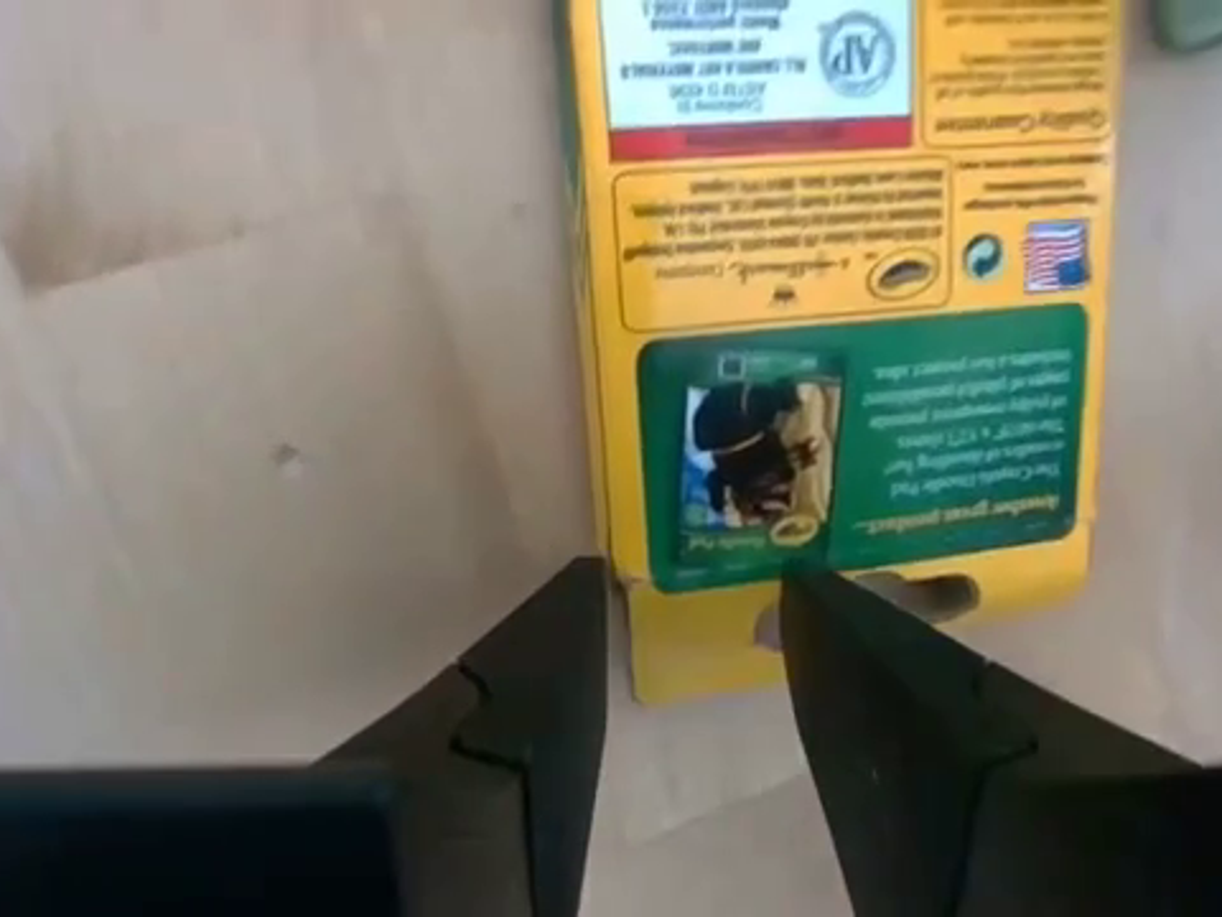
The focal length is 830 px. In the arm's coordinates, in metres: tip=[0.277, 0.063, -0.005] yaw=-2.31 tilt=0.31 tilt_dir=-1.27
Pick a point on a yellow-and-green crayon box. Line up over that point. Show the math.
Yellow-and-green crayon box: pixel (843, 151)
Where the gripper would land: (708, 594)
Error right in the image ~ 0.014 m
Error up in the image ~ 0.056 m
Image right, in the arm's axes = (cos(yaw), sin(yaw)) = (cos(-2.31), sin(-2.31)) = (-0.674, -0.739)
Image up, in the arm's axes = (-sin(yaw), cos(yaw)) = (0.739, -0.674)
Move = error right * image right + error up * image up = 0.014 * (-0.674, -0.739) + 0.056 * (0.739, -0.674) = (0.032, -0.048) m
Target = tip + move = (0.277, 0.063) + (0.032, -0.048) = (0.309, 0.015) m
Length of the move = sqrt(0.032**2 + (-0.048)**2) = 0.058 m
Lined up before moving (within 0.02 m)? 0.058 >= 0.02, so no
